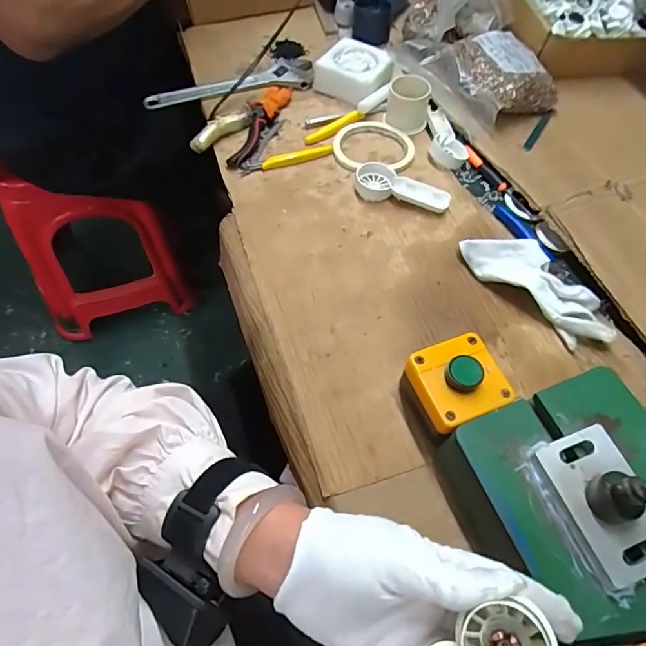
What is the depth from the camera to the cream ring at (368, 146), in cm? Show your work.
Opposite edges: (332, 146), (414, 145)
True size parallel to the image plane ≈ 10.3 cm
Size in the image = √((414 − 332)² + (146 − 145)²) = 82 px
Focal length ≈ 470 px
Distance from the camera = focal length × true size ÷ size in the image = 470 × 10.3 ÷ 82 = 59.0 cm
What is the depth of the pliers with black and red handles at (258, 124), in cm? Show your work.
Opposite edges: (283, 87), (227, 168)
True size parallel to the image plane ≈ 12.6 cm
Size in the image = √((283 − 227)² + (168 − 87)²) = 98 px
Distance from the camera = focal length × true size ÷ size in the image = 470 × 12.6 ÷ 98 = 60.4 cm
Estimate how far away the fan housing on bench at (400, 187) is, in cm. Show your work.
Opposite edges: (355, 178), (450, 195)
True size parallel to the image plane ≈ 11.4 cm
Size in the image = √((450 − 355)² + (195 − 178)²) = 97 px
Distance from the camera = focal length × true size ÷ size in the image = 470 × 11.4 ÷ 97 = 55.2 cm
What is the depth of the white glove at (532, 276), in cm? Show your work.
Opposite edges: (477, 239), (611, 343)
True size parallel to the image plane ≈ 17.1 cm
Size in the image = √((611 − 477)² + (343 − 239)²) = 170 px
Distance from the camera = focal length × true size ÷ size in the image = 470 × 17.1 ÷ 170 = 47.3 cm
